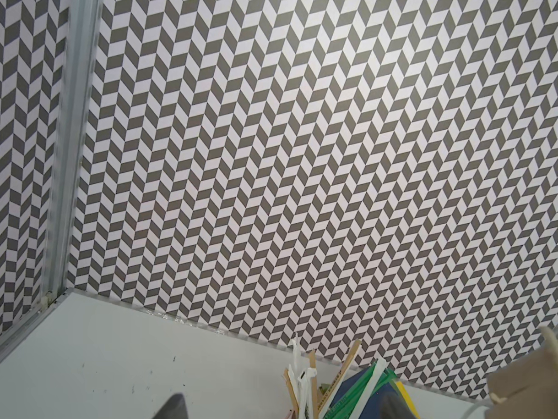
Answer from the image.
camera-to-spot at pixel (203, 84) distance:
55.0 cm
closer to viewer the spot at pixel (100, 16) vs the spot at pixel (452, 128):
the spot at pixel (100, 16)
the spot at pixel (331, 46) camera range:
54.7 cm
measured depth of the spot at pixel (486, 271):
72.3 cm
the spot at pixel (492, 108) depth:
60.7 cm
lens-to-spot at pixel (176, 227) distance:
62.4 cm
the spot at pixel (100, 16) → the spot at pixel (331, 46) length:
38.2 cm
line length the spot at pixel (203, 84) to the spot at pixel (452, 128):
47.4 cm
